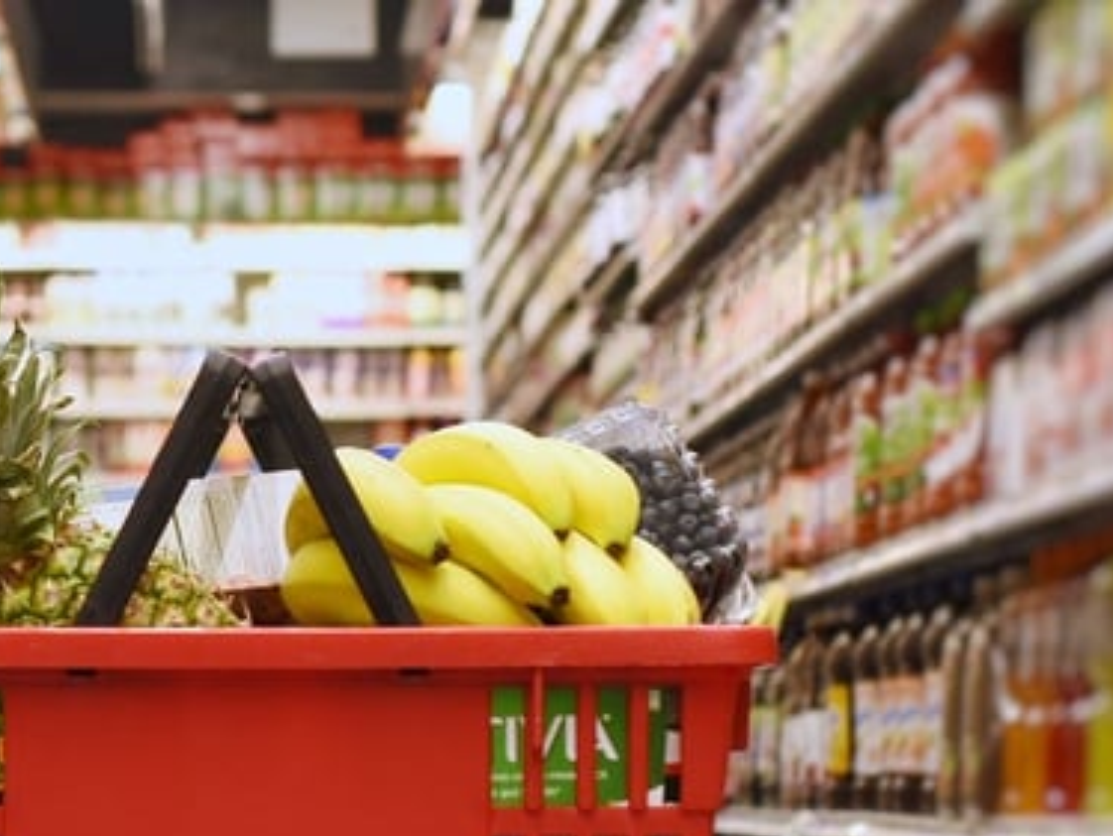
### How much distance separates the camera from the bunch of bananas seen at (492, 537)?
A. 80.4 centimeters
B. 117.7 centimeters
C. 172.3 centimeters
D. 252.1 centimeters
B

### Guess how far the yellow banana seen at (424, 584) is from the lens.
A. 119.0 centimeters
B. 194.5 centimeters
A

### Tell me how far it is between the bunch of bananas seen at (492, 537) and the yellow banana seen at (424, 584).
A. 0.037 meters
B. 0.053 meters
A

